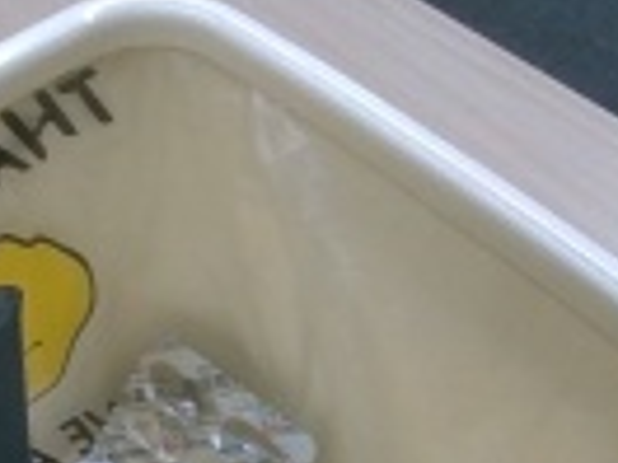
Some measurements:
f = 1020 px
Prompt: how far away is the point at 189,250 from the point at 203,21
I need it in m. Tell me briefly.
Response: Estimated: 0.070 m.

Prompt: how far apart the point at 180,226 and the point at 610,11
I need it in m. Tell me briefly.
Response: About 1.426 m, straight-line.

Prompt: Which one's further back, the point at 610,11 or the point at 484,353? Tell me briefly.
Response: the point at 610,11

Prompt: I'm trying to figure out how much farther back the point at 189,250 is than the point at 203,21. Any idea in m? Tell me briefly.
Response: Around 0.051 m deeper.

